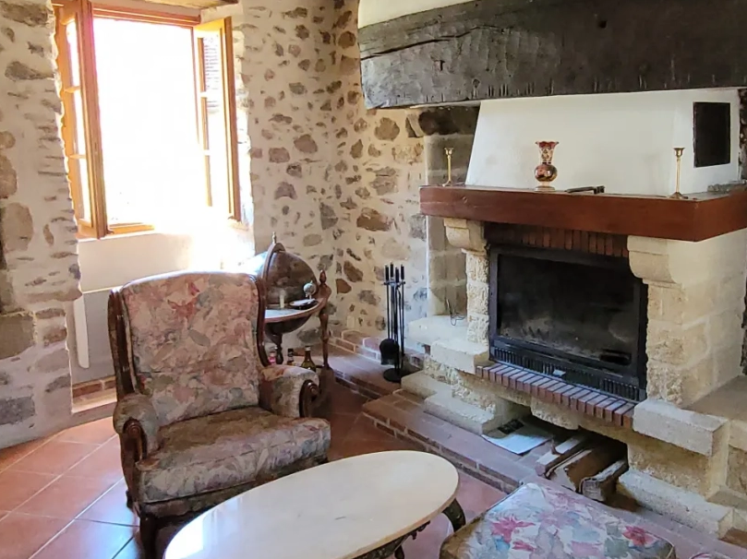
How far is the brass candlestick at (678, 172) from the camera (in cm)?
244.3
